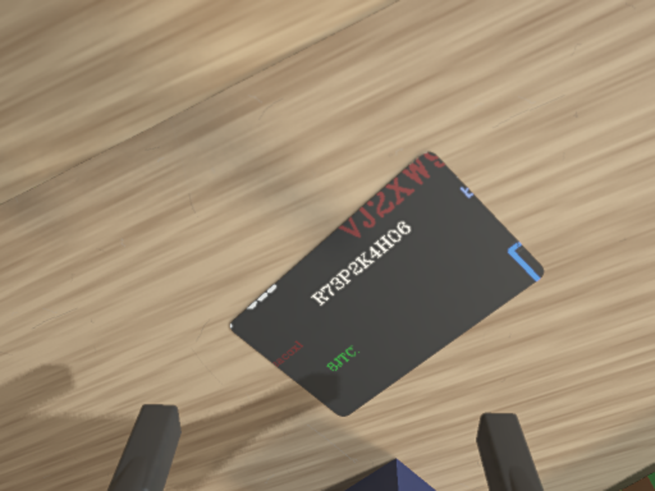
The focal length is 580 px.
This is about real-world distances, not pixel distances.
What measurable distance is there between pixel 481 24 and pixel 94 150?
0.110m

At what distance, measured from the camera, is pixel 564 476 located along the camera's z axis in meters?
0.212

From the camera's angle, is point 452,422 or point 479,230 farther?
point 452,422

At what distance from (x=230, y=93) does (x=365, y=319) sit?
8.0 centimetres

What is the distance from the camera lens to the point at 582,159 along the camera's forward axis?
0.158m

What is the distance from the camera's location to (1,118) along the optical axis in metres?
0.162

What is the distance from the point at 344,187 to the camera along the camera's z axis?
0.165m

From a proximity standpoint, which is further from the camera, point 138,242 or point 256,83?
point 138,242

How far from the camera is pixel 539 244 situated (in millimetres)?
170

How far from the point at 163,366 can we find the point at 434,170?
0.112m

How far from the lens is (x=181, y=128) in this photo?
160 millimetres

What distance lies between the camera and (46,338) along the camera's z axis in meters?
0.195

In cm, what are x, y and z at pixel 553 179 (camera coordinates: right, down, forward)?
(6.3, -1.8, 16.1)

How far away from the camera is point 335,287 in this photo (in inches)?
7.06

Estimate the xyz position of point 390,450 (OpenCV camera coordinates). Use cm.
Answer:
(2.3, 7.4, 21.1)

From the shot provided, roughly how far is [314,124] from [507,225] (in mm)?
63

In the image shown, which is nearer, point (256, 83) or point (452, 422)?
point (256, 83)

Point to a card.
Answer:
(388,288)
